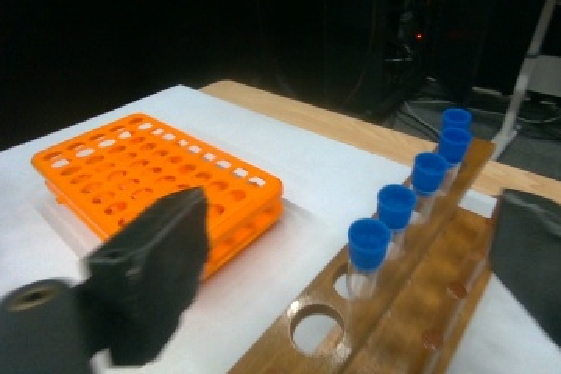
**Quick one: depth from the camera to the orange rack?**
32.4 centimetres

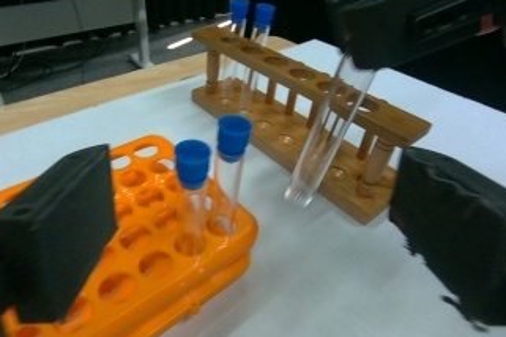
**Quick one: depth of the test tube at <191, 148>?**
15.0 centimetres

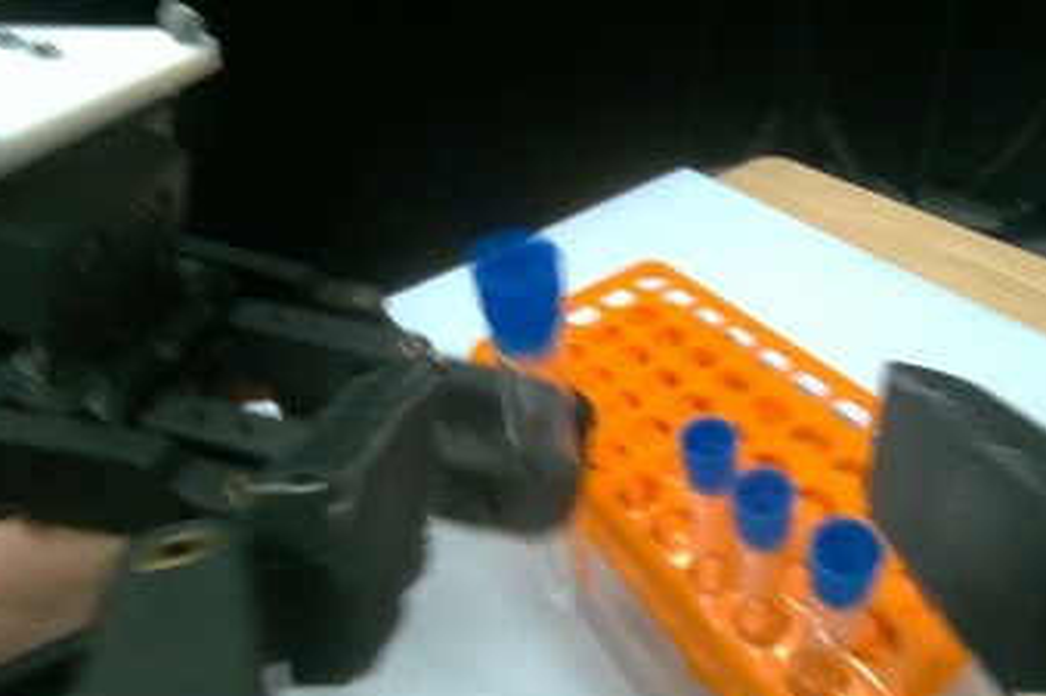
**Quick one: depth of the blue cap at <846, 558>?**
14.8 centimetres

